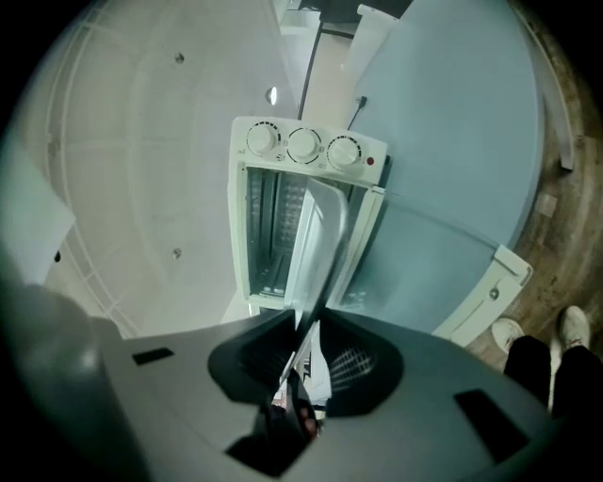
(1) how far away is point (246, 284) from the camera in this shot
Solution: It's 332 mm away.
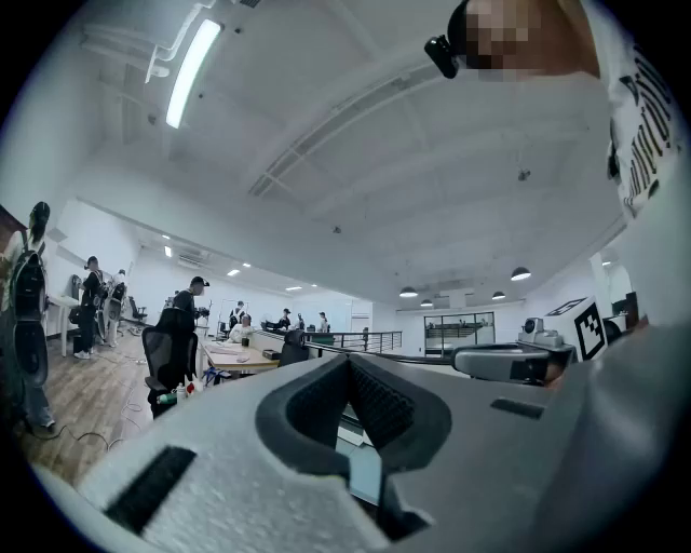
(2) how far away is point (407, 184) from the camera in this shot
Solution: It's 2625 mm away.
